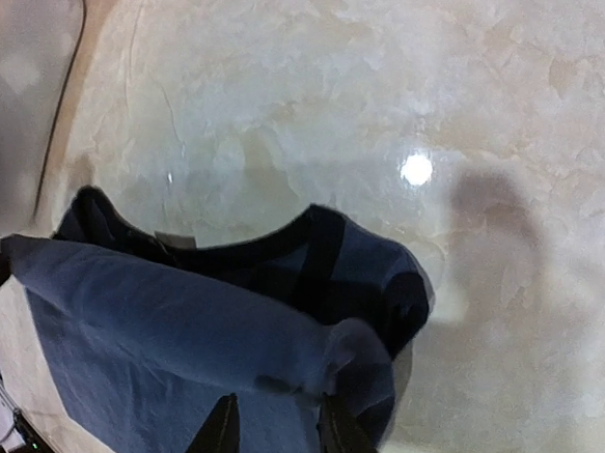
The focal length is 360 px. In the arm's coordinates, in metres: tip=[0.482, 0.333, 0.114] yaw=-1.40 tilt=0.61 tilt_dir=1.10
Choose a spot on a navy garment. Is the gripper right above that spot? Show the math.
Navy garment: at (129, 360)
Spot straight below the gripper: (366, 315)
Offset right in the picture: about -0.164 m
Offset up in the picture: about -0.054 m
Picture right, in the arm's axes = (cos(yaw), sin(yaw)) = (cos(-1.40), sin(-1.40)) = (0.170, -0.985)
Picture up, in the arm's axes = (-sin(yaw), cos(yaw)) = (0.985, 0.170)
Move = offset right * picture right + offset up * picture up = -0.164 * (0.170, -0.985) + (-0.054) * (0.985, 0.170) = (-0.081, 0.152) m
New position = tip + move = (0.482, 0.333) + (-0.081, 0.152) = (0.401, 0.485) m
Length of the move = sqrt((-0.081)^2 + 0.152^2) = 0.172 m
Lined up (within 0.02 m)? 0.172 >= 0.02, so no
